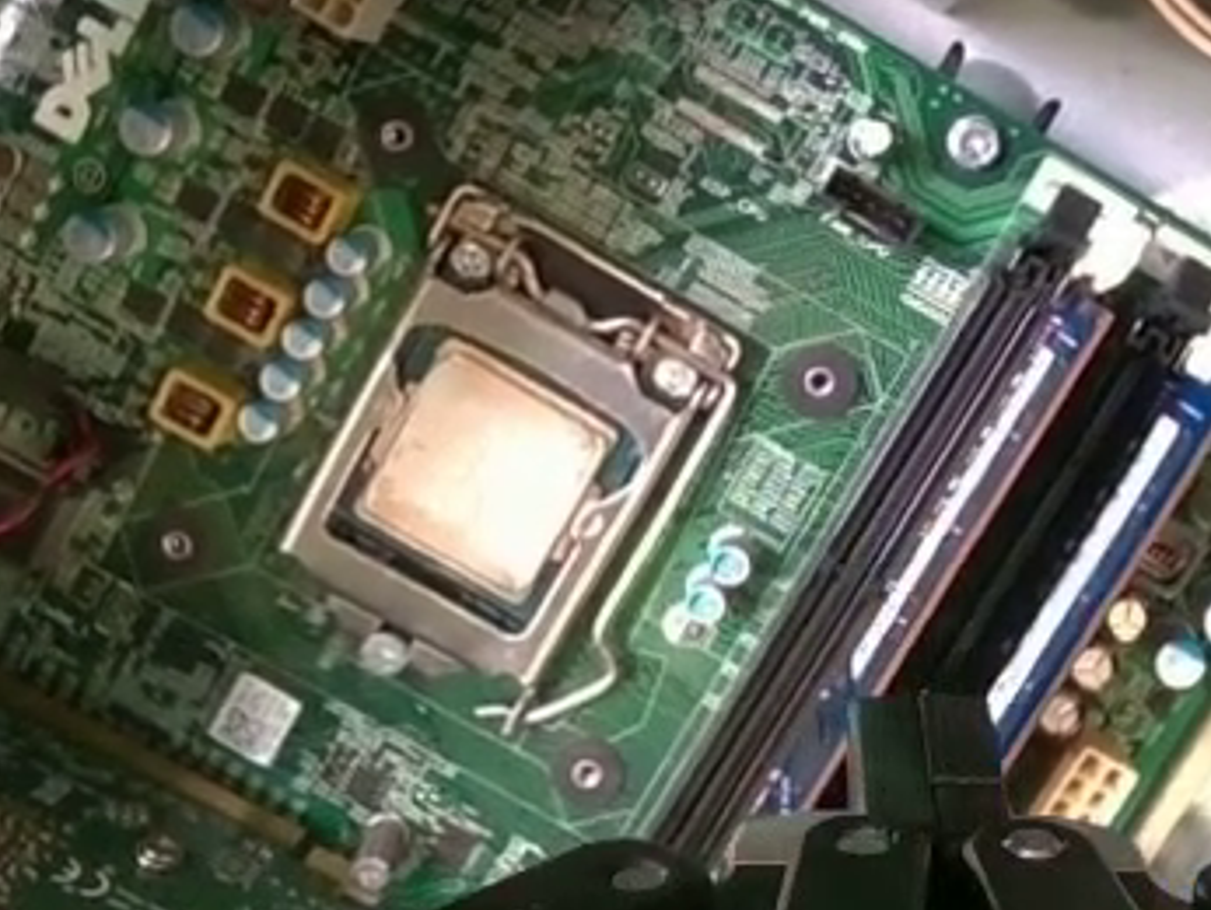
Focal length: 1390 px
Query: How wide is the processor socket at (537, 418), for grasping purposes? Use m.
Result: ~0.050 m.
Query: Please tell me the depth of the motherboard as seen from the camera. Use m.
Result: ~0.211 m.
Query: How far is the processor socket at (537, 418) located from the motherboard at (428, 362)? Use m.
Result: ~0.019 m.
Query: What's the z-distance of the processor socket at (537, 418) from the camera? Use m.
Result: ~0.211 m.
